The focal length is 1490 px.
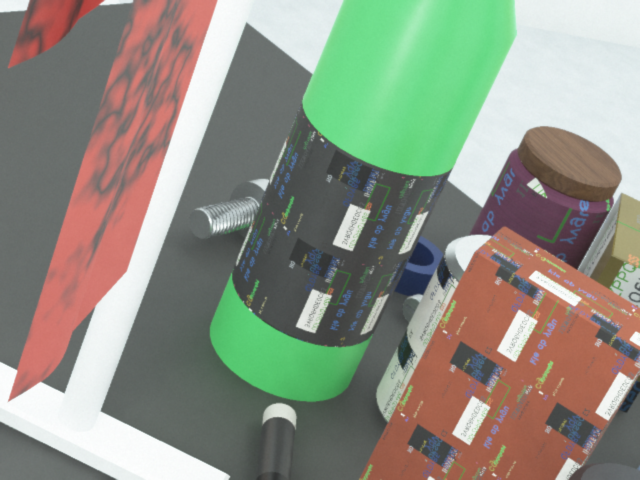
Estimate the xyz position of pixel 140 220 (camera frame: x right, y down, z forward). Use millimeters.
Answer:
(-67, -7, 554)

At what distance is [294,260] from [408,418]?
0.390ft

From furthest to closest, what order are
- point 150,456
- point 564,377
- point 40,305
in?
point 150,456 → point 564,377 → point 40,305

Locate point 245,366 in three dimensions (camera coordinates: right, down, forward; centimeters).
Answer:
(-4.1, 7.0, 82.6)

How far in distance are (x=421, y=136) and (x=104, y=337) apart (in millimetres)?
187

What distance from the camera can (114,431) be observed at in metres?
0.74

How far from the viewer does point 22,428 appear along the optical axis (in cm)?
72.5

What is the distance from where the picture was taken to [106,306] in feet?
2.26

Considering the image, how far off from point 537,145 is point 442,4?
262 mm

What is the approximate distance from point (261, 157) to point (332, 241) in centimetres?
28.6

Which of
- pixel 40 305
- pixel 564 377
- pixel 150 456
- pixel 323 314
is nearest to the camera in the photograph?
pixel 40 305

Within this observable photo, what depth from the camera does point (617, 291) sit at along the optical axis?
91.0 centimetres

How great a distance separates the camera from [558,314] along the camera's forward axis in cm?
66.0

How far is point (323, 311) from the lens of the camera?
798 millimetres

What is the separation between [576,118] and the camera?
3569mm

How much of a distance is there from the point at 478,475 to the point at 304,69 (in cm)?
56.0

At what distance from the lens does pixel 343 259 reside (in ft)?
2.56

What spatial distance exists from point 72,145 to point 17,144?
0.128 ft

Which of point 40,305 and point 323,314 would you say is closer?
point 40,305

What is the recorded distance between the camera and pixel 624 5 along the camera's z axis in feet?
13.31

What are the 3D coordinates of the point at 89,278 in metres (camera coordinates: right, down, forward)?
(-0.079, 0.013, 0.510)

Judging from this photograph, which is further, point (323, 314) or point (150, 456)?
point (323, 314)

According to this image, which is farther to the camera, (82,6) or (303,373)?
(303,373)
